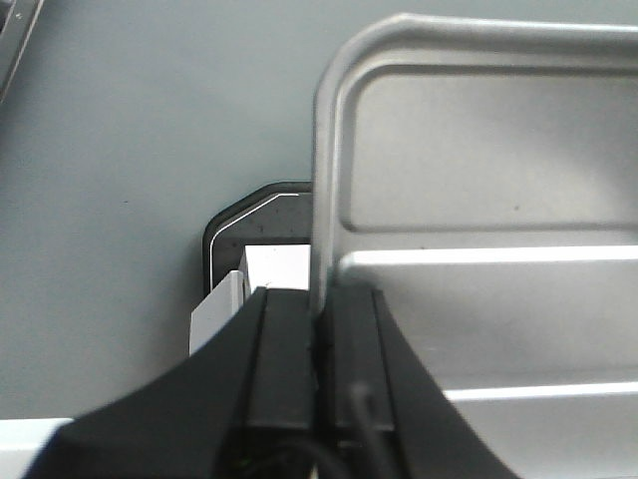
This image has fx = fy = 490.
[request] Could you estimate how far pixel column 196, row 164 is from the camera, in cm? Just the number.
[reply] 94.9
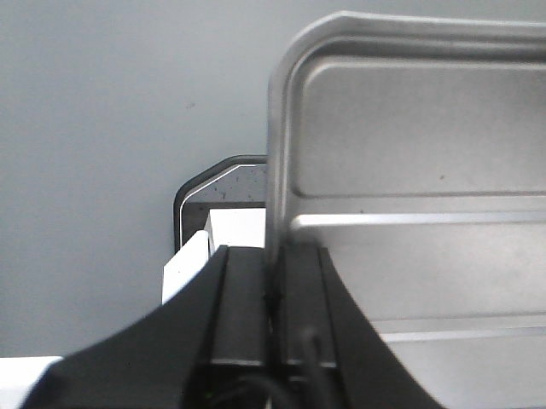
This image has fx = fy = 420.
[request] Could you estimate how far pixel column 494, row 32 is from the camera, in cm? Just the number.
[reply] 11.3
